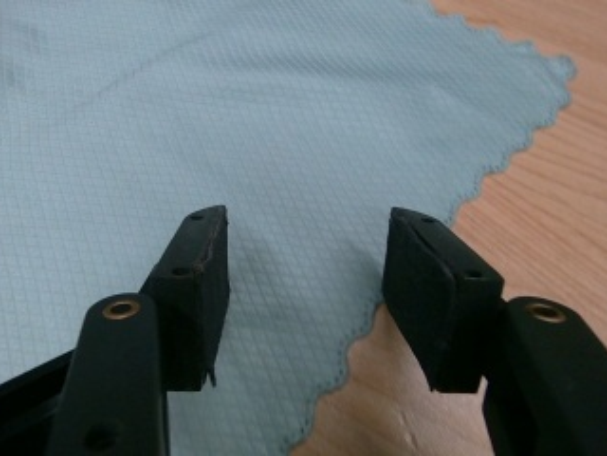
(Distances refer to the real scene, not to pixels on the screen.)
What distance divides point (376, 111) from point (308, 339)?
8.0 cm

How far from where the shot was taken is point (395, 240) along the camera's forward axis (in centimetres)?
9.3

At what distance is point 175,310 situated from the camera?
70 mm

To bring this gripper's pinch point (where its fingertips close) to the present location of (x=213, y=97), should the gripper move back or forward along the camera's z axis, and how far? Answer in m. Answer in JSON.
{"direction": "forward", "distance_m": 0.025}

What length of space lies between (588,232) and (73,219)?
5.88 inches

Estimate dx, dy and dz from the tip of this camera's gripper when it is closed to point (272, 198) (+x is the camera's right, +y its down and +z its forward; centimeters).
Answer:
(-1.0, -1.7, 1.0)

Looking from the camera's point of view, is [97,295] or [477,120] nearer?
[97,295]

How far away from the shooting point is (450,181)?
13.0 centimetres

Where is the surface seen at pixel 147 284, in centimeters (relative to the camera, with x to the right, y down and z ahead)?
(-2.8, 1.0, 7.1)

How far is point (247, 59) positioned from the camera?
0.485 feet

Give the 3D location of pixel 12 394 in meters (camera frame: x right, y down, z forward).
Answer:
(-0.042, 0.024, 0.056)

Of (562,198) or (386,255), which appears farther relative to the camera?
(562,198)

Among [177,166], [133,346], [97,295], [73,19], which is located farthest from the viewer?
[73,19]

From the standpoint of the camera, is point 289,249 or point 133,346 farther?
point 289,249

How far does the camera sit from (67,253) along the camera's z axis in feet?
0.36

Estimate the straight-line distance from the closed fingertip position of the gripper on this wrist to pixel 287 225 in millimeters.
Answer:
12

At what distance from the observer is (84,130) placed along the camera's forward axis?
0.13 meters

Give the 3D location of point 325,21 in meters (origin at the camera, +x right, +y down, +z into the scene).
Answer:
(0.008, -0.080, 0.161)

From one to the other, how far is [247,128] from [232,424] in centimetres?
8.8

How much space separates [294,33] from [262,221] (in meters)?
0.08

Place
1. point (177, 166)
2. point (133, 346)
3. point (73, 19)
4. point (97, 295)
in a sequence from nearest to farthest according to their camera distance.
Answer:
point (133, 346), point (97, 295), point (177, 166), point (73, 19)

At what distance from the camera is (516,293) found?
11.4cm

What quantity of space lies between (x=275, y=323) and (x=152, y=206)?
50mm

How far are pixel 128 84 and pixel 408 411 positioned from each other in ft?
0.43

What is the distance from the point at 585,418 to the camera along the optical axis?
0.165 feet

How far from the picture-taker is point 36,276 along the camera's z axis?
105mm

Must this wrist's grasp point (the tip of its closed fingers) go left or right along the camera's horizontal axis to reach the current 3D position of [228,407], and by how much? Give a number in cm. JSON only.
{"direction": "left", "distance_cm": 1.8}
